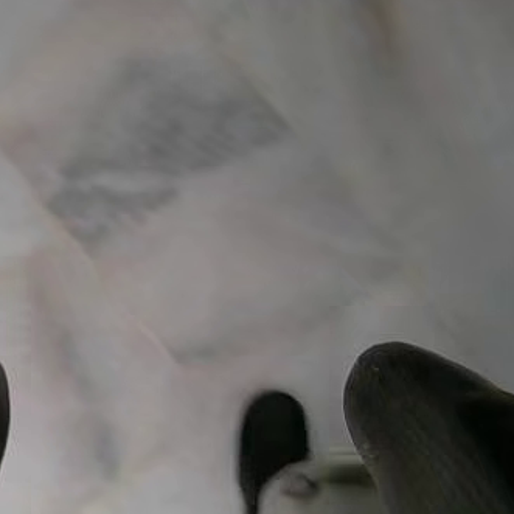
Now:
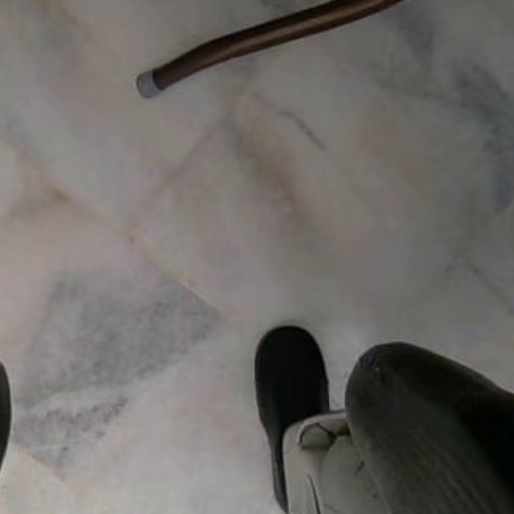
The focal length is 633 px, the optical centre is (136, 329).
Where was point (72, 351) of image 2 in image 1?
[131, 133]
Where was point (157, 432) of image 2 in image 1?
[198, 229]
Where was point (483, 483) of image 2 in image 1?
on the gripper
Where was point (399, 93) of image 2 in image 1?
out of view
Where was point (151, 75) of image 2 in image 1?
out of view
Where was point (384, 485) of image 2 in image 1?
on the gripper
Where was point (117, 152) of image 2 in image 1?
out of view
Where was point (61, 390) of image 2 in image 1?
[111, 169]
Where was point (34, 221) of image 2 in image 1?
out of view
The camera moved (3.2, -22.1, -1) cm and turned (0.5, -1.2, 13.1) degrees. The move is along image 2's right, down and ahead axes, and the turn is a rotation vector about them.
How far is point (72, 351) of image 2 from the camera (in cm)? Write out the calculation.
Match in image 1: (131, 133)
Lens distortion: small
Without the rotation = (131, 133) rotated by (-0.5, 1.2, -13.1) degrees = (101, 144)
Shift in y = 144 − 351 = -207 px
Pixels from centre = 144 − 329 = -185 px
Depth = (focal length × move down − pixels from centre × move ahead) / shift = (633 × (-22.1) − (-185) × (-1)) / (-207) = (-13989.3 − 185) / (-207) = -14174.3 / (-207) = 68.5 cm
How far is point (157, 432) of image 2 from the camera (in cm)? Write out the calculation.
Match in image 1: (198, 229)
Lens distortion: small
Without the rotation = (198, 229) rotated by (-0.5, 1.2, -13.1) degrees = (188, 221)
Shift in y = 221 − 432 = -211 px
Pixels from centre = 221 − 329 = -108 px
Depth = (focal length × move down − pixels from centre × move ahead) / shift = (633 × (-22.1) − (-108) × (-1)) / (-211) = (-13989.3 − 108) / (-211) = -14097.3 / (-211) = 66.8 cm
